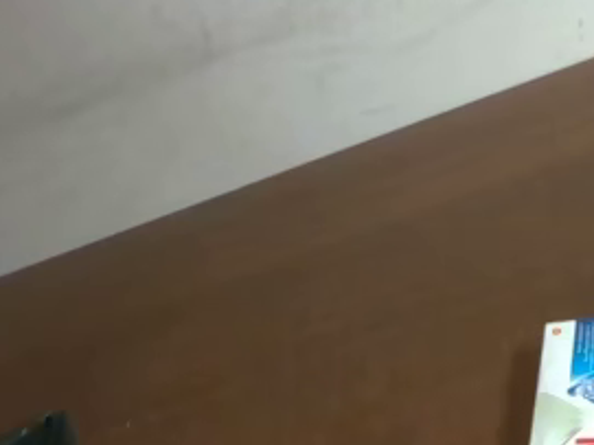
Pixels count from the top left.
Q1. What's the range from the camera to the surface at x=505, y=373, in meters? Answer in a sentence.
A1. The estimated depth of the surface at x=505, y=373 from the camera is 0.331 m.

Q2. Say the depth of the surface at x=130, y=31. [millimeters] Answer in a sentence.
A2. From the viewpoint of this photo, the surface at x=130, y=31 is 607 mm away.

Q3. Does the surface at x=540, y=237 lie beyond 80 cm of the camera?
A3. nope

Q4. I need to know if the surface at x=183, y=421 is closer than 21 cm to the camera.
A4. nope

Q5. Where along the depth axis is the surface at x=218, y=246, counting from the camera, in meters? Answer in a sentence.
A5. The surface at x=218, y=246 lies at roughly 0.580 m from the camera.

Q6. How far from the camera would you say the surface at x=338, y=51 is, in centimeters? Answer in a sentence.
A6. From the viewpoint of this photo, the surface at x=338, y=51 is 59.7 cm away.

